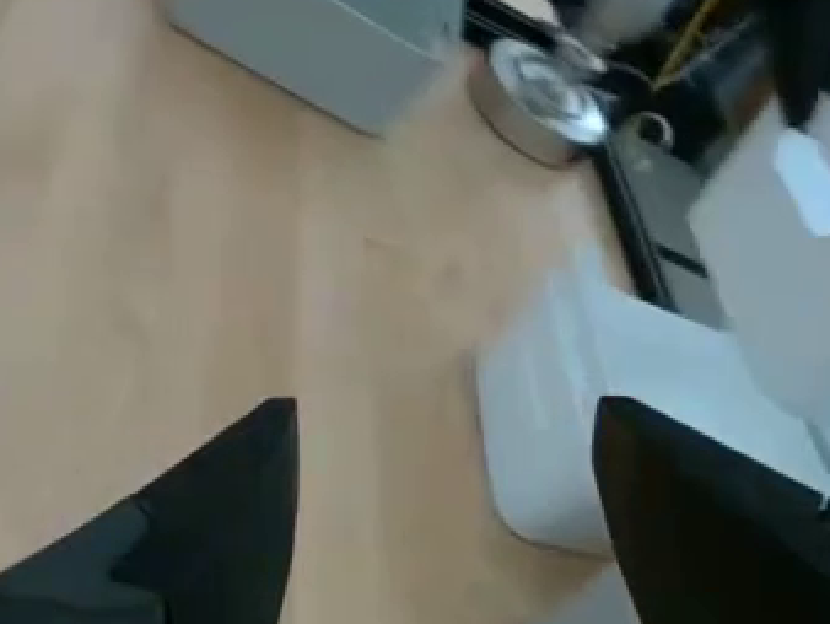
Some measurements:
the grey bin at pixel (342, 28) approach depth from fingertips:
43.5 cm
the grey bin at pixel (342, 28) left-right offset from the jaws:
Left 2.6 cm
the grey bin at pixel (342, 28) vert. offset from the gripper axis, wrist cam:
Up 3.4 cm
